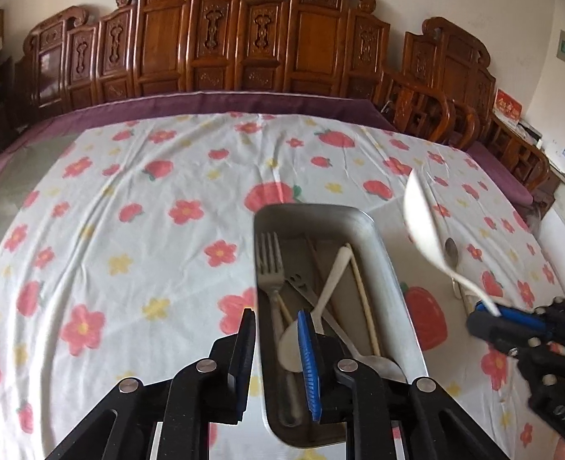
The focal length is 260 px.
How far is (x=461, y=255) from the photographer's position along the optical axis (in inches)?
12.46

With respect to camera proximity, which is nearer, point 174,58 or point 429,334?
point 429,334

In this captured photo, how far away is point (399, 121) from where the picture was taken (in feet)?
3.016

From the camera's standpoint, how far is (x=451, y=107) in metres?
0.619

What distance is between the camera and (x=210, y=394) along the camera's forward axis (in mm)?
63

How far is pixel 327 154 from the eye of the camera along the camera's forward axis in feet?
1.463

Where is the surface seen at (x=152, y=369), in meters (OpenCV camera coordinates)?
(-0.111, 0.116, 0.175)

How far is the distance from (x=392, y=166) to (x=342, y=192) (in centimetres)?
16.5

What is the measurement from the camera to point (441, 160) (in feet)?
1.772

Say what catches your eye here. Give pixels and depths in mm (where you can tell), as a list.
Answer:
- metal tray (393, 277): 207 mm
- metal fork (272, 256): 250 mm
- floral tablecloth (131, 240): 267 mm
- white spoon (322, 303): 227 mm
- metal spoon (378, 364)

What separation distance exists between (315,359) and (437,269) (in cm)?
28.6

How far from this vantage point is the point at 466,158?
61.0 cm

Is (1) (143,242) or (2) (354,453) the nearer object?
(2) (354,453)

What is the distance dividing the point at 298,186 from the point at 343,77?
0.984 metres

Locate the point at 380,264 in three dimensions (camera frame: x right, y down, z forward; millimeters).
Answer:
(93, 31, 231)

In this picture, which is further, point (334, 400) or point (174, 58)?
point (174, 58)

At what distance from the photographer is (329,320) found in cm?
22.1

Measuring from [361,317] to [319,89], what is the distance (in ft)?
3.697
